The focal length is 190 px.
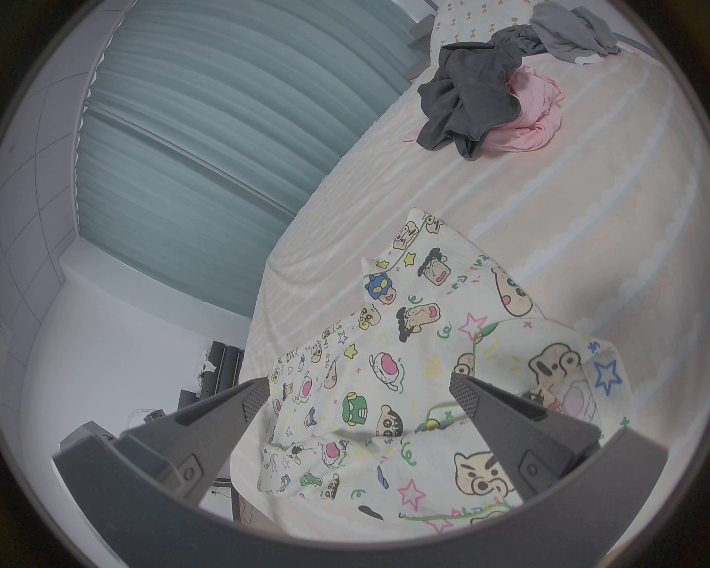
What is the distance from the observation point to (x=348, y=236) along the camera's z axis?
0.470m

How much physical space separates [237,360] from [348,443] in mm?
2317

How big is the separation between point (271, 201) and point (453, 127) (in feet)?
4.814

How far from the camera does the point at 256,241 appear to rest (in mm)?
1616

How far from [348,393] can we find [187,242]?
2029 millimetres

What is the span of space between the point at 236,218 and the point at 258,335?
1163 millimetres

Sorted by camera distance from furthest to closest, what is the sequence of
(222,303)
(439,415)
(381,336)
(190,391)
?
1. (222,303)
2. (190,391)
3. (381,336)
4. (439,415)

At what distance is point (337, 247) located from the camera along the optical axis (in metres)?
0.494

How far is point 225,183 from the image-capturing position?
118.9 cm

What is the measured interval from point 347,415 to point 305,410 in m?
0.120

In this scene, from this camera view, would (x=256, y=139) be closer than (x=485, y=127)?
No

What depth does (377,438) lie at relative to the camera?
0.576ft

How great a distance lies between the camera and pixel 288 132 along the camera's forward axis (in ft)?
3.405

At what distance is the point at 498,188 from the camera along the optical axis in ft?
0.656

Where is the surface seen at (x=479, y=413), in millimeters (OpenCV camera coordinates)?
(53, 55, 63)

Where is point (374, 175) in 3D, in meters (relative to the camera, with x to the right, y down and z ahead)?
(0.058, -0.318, 0.514)

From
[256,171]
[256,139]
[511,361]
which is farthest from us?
[256,171]

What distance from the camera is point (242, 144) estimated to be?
101.9 centimetres

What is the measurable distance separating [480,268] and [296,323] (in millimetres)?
460

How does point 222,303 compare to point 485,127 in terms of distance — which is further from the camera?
point 222,303

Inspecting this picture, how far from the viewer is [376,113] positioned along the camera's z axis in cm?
102.2

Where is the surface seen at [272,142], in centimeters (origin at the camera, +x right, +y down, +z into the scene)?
(-56.5, -97.6, 106.4)

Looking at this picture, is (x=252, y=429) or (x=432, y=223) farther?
(x=252, y=429)
